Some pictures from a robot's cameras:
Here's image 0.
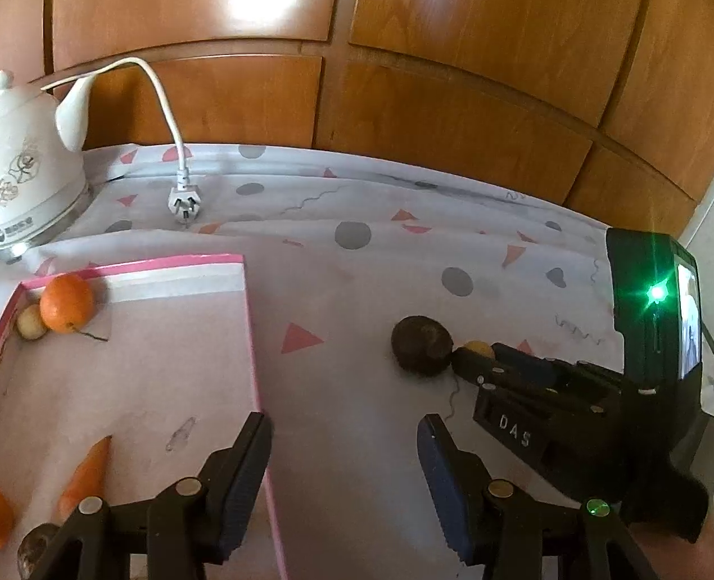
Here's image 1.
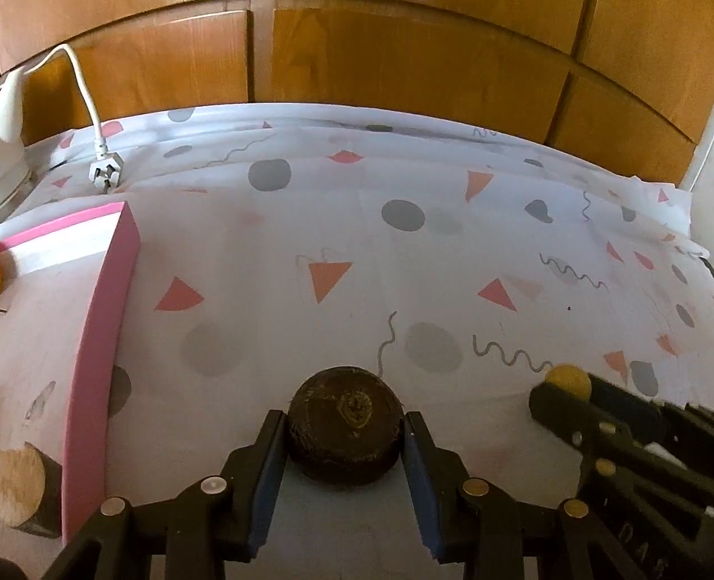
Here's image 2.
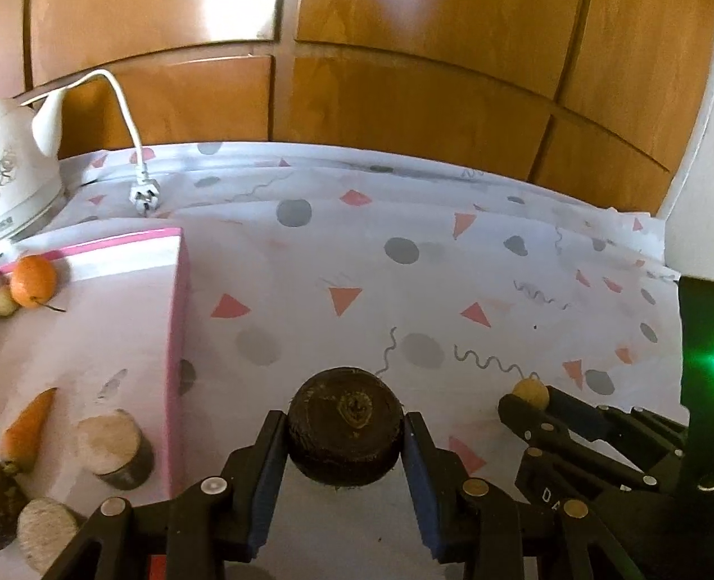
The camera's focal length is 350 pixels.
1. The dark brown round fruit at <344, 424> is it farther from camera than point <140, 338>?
Nope.
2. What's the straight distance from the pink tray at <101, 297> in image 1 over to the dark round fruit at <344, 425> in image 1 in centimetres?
Roughly 11.3 centimeters.
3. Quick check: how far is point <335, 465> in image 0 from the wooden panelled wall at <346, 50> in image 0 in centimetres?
The distance is about 39.4 centimeters.
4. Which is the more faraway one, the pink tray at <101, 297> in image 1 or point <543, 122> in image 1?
Point <543, 122> in image 1 is the farther one.
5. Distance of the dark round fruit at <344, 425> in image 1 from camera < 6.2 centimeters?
Nope.
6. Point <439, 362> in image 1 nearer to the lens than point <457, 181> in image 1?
Yep.
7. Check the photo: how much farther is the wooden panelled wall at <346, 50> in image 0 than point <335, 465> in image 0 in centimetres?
by 16.1 centimeters
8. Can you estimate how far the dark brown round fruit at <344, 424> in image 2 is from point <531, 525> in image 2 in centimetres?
Close to 6.4 centimeters.
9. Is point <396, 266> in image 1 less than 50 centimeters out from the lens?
Yep.
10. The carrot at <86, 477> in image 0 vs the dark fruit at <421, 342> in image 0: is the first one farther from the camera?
Nope.
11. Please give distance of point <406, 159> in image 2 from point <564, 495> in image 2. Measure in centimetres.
About 41.2 centimeters, straight-line.
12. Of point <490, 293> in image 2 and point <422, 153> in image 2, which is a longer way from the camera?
Point <422, 153> in image 2, it's more distant.
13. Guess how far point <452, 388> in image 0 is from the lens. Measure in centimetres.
Somewhere near 21.1 centimeters.
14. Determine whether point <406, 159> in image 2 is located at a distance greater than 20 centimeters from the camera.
Yep.
